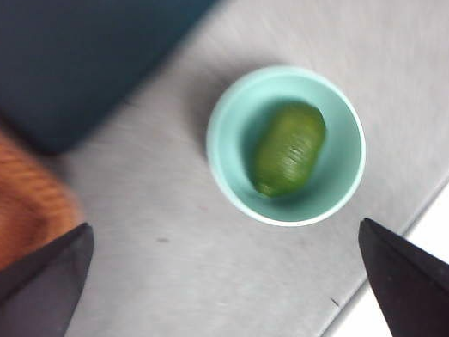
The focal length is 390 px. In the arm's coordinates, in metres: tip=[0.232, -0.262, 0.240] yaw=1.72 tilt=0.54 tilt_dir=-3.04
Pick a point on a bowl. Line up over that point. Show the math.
Bowl: pixel (230, 176)
Going straight down, the gripper lands at: (223, 218)
Offset right in the image ~ 0.005 m
Offset up in the image ~ 0.035 m
Image right, in the arm's axes = (cos(yaw), sin(yaw)) = (cos(1.72), sin(1.72)) = (-0.149, 0.989)
Image up, in the arm's axes = (-sin(yaw), cos(yaw)) = (-0.989, -0.149)
Move = offset right * image right + offset up * image up = 0.005 * (-0.149, 0.989) + 0.035 * (-0.989, -0.149) = (-0.035, 0.000) m
Goal = tip + move = (0.232, -0.262) + (-0.035, 0.000) = (0.197, -0.262) m
Distance to move = sqrt((-0.035)**2 + 0.000**2) = 0.035 m
Lined up before moving (within 0.02 m)? 0.035 >= 0.02, so no
